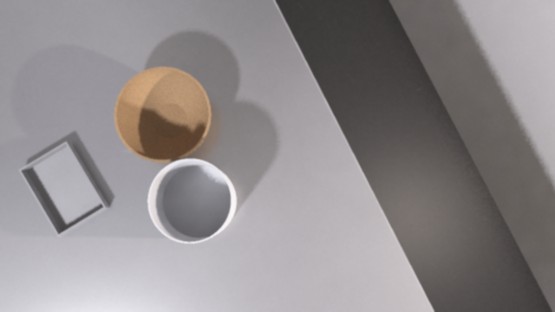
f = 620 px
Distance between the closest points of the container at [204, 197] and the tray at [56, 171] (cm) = 6.0
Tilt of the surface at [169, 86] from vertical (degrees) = 36
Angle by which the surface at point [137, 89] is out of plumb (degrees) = 25
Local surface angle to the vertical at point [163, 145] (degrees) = 43
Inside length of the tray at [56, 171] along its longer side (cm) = 8.4
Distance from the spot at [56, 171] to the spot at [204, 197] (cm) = 17.2
